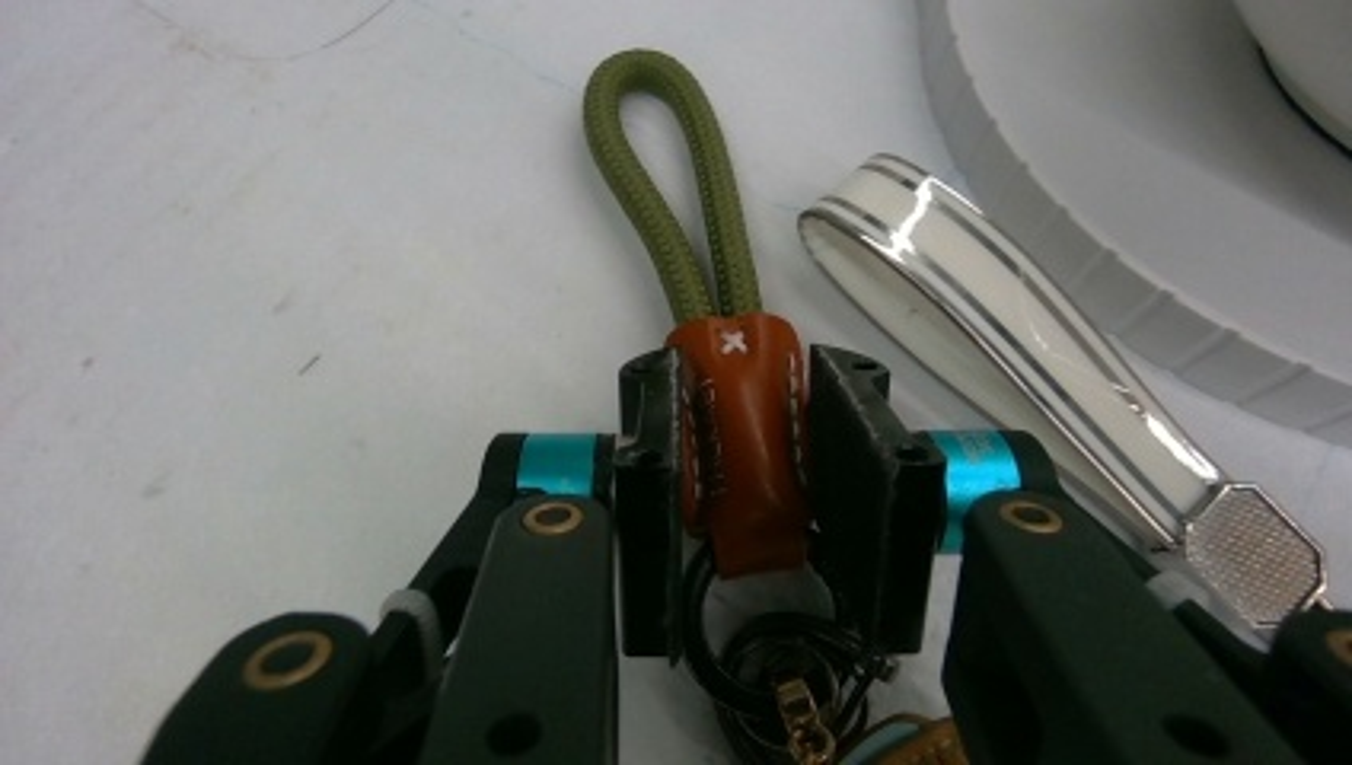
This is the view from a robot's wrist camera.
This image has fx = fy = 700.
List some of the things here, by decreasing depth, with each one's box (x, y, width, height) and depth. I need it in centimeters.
1. white round base: [922, 0, 430, 446], 11.4 cm
2. white silver metal clip: [800, 156, 526, 475], 10.4 cm

